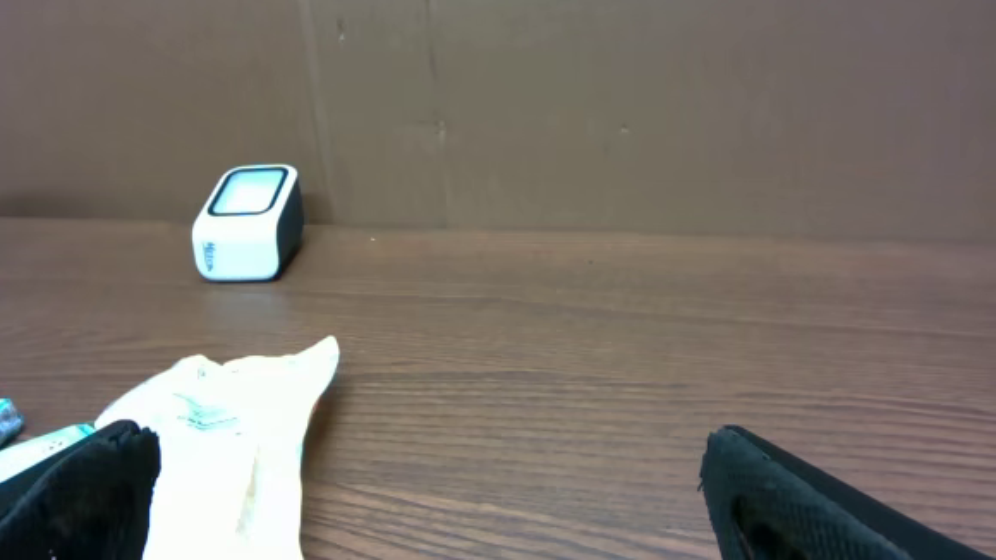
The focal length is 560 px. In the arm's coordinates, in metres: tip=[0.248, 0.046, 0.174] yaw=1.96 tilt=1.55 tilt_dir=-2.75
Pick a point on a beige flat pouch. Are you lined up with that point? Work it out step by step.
Beige flat pouch: pixel (224, 432)
Spot straight below the gripper: below the image
Offset right in the image ≈ -0.143 m
Offset up in the image ≈ 0.179 m
Image right, in the arm's axes = (cos(yaw), sin(yaw)) = (cos(1.96), sin(1.96)) = (-0.379, 0.925)
Image up, in the arm's axes = (-sin(yaw), cos(yaw)) = (-0.925, -0.379)
Move = offset right × image right + offset up × image up = -0.143 × (-0.379, 0.925) + 0.179 × (-0.925, -0.379) = (-0.111, -0.200) m
New position = tip + move = (0.248, 0.046) + (-0.111, -0.200) = (0.137, -0.154) m
Length of the move = √((-0.111)² + (-0.200)²) = 0.229 m
Lined up (within 0.02 m)? 0.229 ≥ 0.02, so no
